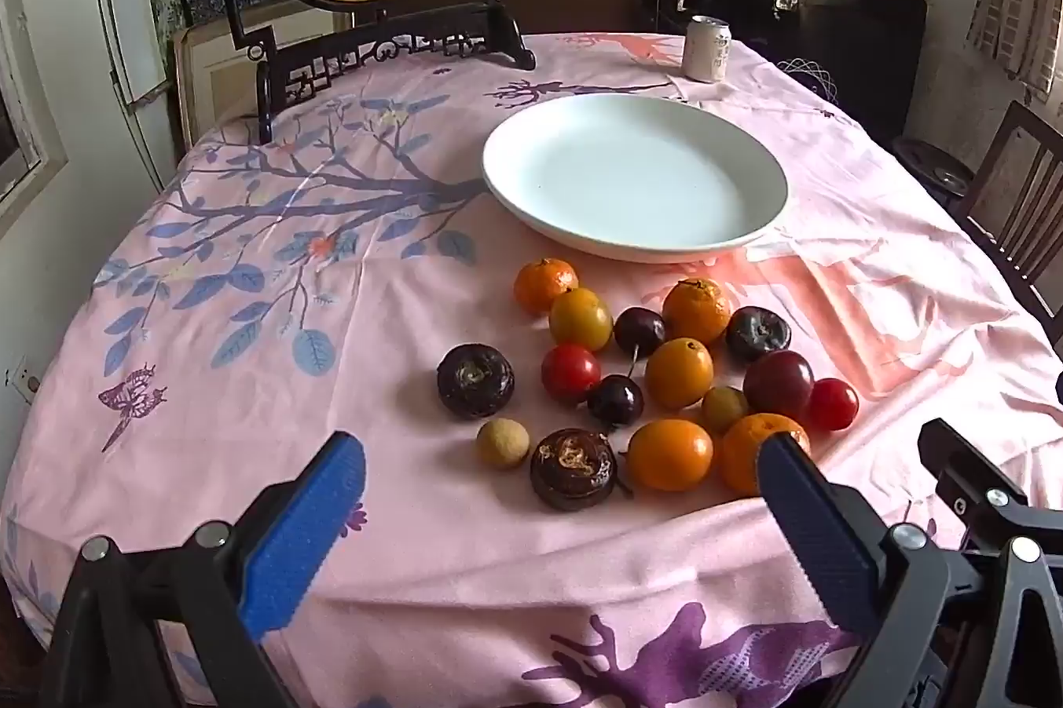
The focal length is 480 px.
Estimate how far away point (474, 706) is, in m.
0.14
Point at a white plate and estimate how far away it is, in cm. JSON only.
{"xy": [635, 179], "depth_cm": 40.3}
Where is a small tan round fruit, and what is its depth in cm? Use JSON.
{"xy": [504, 441], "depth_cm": 21.7}
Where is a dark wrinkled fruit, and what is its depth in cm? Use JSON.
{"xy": [473, 377], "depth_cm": 24.3}
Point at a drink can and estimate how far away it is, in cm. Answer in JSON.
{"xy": [709, 37], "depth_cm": 56.9}
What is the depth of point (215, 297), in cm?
30.4
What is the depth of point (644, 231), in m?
0.35
